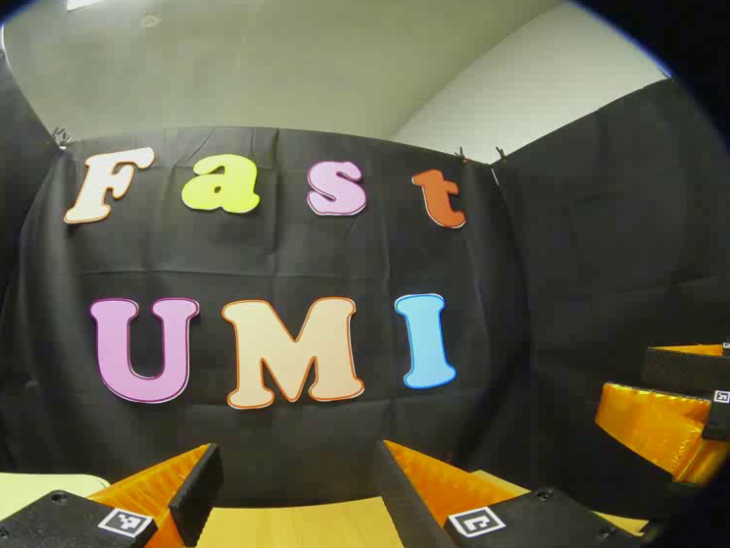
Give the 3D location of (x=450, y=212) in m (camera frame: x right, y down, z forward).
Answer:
(0.280, -0.227, 0.961)

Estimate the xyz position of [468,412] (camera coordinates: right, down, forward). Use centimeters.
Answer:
(29.8, 40.4, 72.7)

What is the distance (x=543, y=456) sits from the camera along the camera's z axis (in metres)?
0.611

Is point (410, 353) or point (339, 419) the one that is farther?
point (410, 353)

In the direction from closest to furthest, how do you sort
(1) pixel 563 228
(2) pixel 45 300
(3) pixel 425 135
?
(2) pixel 45 300
(1) pixel 563 228
(3) pixel 425 135

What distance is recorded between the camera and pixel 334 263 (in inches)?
31.49

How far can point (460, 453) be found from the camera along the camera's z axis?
68.6 centimetres

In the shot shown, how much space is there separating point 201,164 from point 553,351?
3.870 feet

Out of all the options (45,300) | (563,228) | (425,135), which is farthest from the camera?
(425,135)

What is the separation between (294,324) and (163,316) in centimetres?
32.4

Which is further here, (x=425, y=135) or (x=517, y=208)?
(x=425, y=135)

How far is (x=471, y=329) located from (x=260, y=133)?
94.8cm

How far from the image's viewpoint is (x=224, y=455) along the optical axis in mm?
558

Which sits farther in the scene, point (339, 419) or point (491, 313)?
point (491, 313)

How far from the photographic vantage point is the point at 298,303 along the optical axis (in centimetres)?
73.6

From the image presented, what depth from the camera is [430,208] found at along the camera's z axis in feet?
3.151

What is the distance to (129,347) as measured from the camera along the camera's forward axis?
1.855 ft

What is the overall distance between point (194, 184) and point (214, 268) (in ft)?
1.022

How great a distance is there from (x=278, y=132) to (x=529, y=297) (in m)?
0.964

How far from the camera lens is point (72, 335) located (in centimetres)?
50.6

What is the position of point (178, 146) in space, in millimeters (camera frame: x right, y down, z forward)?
(-567, -493, 793)

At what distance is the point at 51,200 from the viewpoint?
0.561 metres

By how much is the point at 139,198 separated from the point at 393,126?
1639mm
